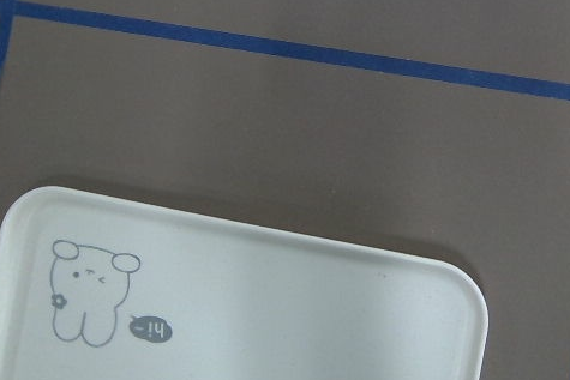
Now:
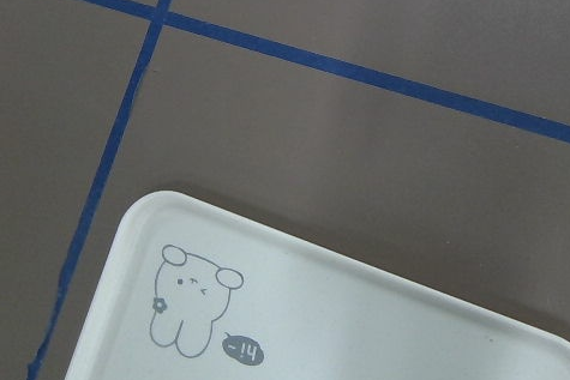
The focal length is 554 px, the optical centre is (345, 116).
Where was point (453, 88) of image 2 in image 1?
[319, 42]
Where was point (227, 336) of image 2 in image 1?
[132, 319]
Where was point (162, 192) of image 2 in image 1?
[41, 188]
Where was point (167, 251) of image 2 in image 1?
[57, 246]
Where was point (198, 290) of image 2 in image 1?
[96, 280]
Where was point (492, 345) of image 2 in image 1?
[386, 280]
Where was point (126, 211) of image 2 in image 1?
[6, 213]
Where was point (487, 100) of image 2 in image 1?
[353, 49]
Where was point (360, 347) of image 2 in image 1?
[264, 304]
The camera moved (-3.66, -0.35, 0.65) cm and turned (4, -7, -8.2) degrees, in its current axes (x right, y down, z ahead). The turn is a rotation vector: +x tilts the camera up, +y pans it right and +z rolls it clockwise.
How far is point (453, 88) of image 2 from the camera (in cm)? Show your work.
Match in image 1: (319, 42)
Lens distortion: small
Corrected for the turn = (319, 42) rotated by (-4, 7, 8.2) degrees = (395, 83)
Shift in x = 395 - 453 = -58 px
Pixels from centre = 395 - 345 = 50 px
Depth = (focal length * move right - pixels from centre * move ahead) / shift = (554 * (-3.66) - 50 * 0.65) / (-58) = (-2027.64 - 32.5) / (-58) = -2060.14 / (-58) = 35.5 cm
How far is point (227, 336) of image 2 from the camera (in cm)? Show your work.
Match in image 1: (132, 319)
Lens distortion: small
Corrected for the turn = (132, 319) rotated by (-4, 7, 8.2) degrees = (173, 327)
Shift in x = 173 - 227 = -54 px
Pixels from centre = 173 - 345 = -172 px
Depth = (focal length * move right - pixels from centre * move ahead) / shift = (554 * (-3.66) - (-172) * 0.65) / (-54) = (-2027.64 - (-111.8)) / (-54) = -1915.84 / (-54) = 35.5 cm
